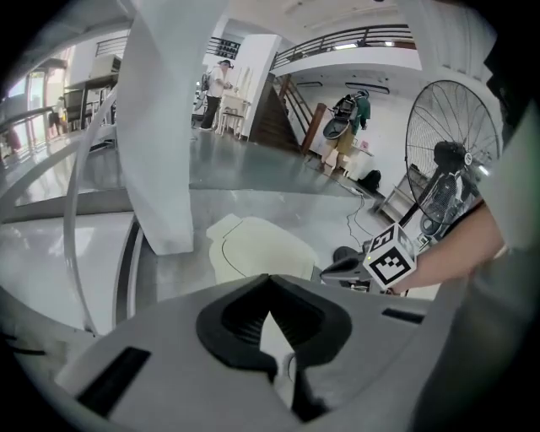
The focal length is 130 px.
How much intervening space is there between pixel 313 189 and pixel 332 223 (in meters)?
0.52

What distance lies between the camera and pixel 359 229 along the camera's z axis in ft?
4.83

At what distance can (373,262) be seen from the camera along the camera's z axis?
163 millimetres

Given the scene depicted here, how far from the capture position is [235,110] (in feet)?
6.79

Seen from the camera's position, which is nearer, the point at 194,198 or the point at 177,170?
the point at 177,170

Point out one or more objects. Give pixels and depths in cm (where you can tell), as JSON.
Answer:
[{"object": "white pillar", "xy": [164, 117], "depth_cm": 24.1}, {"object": "bin", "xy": [258, 249]}]

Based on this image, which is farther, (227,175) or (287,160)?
(287,160)

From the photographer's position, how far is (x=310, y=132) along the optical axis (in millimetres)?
2656

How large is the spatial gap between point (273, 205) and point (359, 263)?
73.6 cm

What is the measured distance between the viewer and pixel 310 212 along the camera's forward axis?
1.20 meters

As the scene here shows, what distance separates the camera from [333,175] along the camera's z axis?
2.10 meters

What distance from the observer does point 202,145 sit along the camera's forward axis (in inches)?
50.23

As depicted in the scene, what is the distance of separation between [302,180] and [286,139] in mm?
2320

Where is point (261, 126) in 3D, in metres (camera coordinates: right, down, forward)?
(-0.161, -2.010, 2.591)

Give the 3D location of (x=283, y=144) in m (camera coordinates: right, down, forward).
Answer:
(0.361, -1.656, 2.838)

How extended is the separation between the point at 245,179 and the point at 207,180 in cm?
26.0

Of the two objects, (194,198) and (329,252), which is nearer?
(194,198)

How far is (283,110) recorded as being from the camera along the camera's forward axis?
324.3 centimetres
